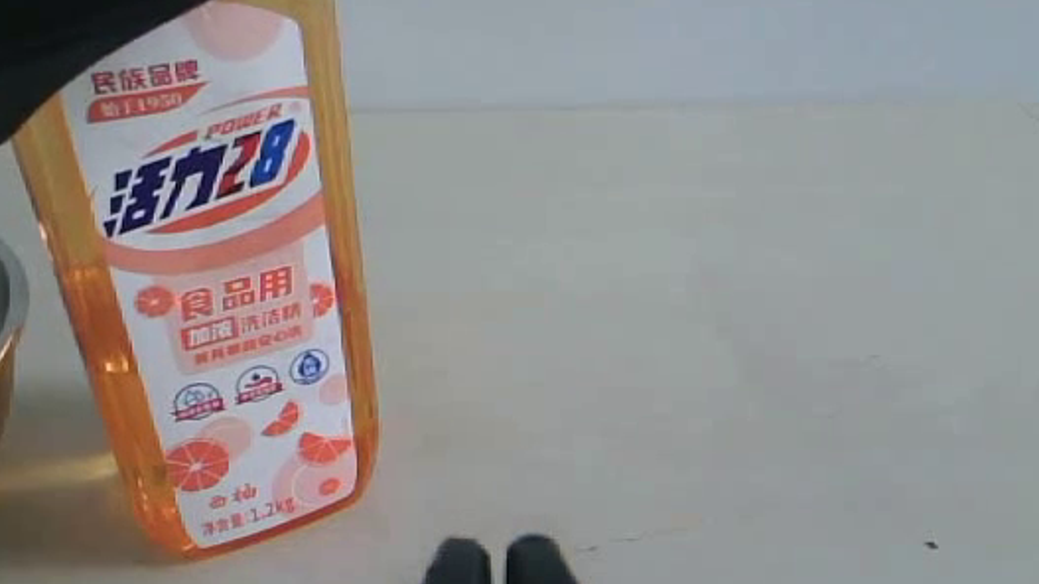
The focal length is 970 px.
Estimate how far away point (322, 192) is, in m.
0.286
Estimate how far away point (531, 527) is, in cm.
34.5
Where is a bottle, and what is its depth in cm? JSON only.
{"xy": [186, 170], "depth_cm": 26.4}
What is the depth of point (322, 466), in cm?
33.6
